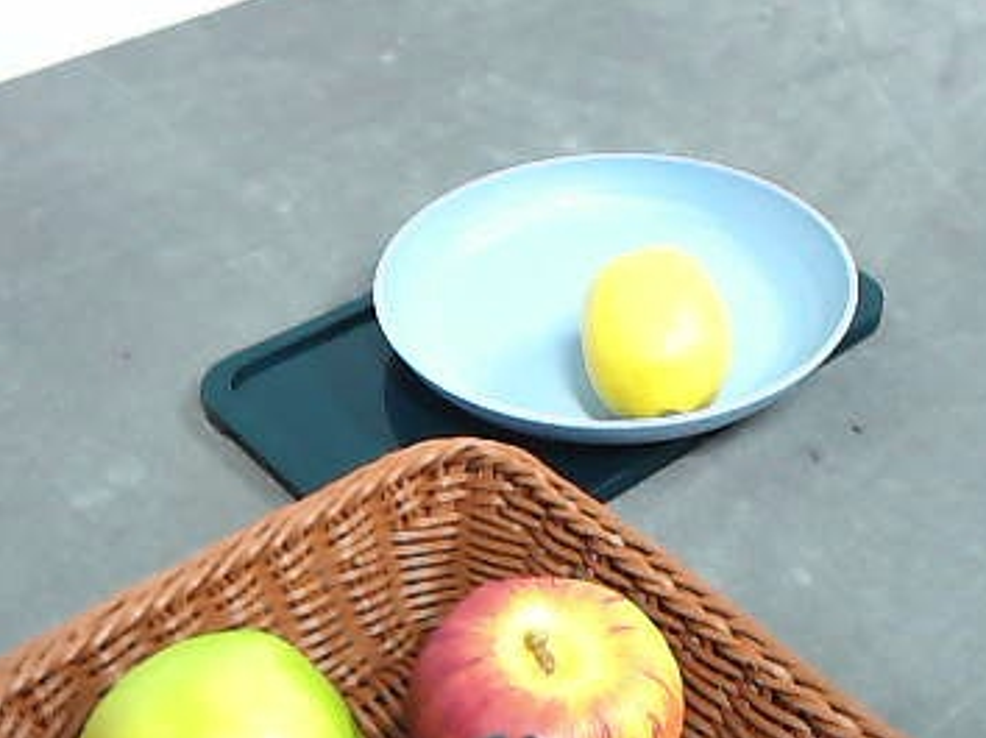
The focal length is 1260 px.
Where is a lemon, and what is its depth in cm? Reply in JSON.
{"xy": [658, 343], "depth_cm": 46.4}
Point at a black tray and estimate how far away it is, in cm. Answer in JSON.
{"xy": [316, 399], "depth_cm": 52.4}
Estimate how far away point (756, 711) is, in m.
0.34
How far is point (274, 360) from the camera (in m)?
0.54
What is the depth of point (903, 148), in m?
0.66
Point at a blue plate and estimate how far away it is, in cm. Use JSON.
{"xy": [483, 279], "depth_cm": 57.2}
